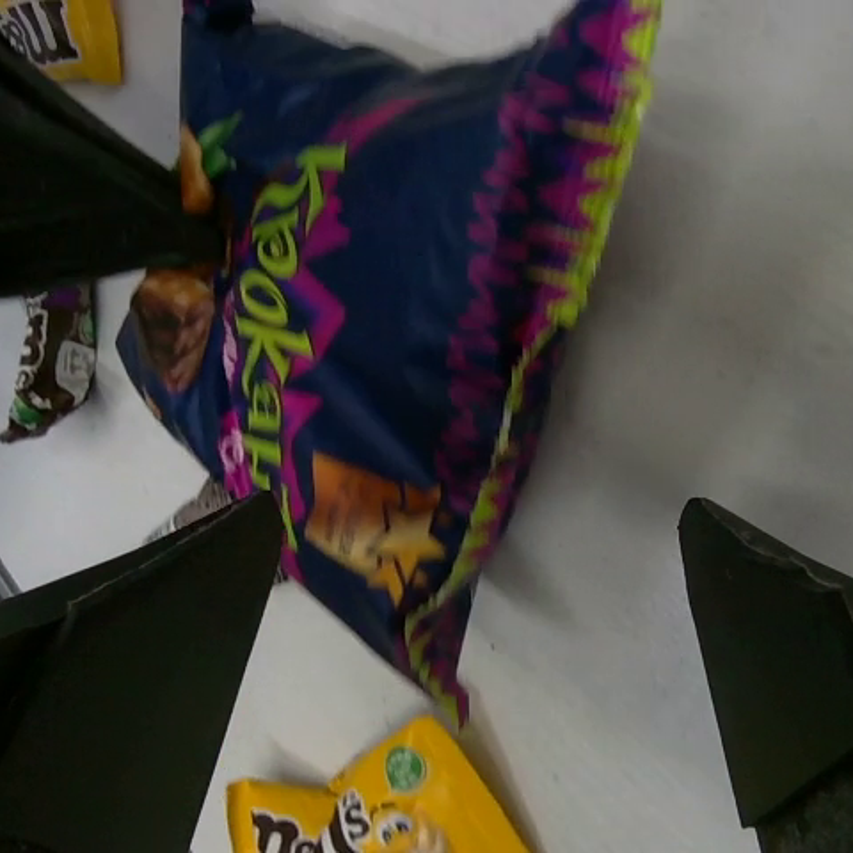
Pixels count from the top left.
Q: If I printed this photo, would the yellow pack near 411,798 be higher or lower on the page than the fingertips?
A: lower
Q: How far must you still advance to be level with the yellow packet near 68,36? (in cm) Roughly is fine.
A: approximately 27 centimetres
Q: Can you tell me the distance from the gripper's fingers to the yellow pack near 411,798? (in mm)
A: approximately 148 millimetres
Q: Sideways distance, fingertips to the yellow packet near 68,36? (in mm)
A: left 202 millimetres
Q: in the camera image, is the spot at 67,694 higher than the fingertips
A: no
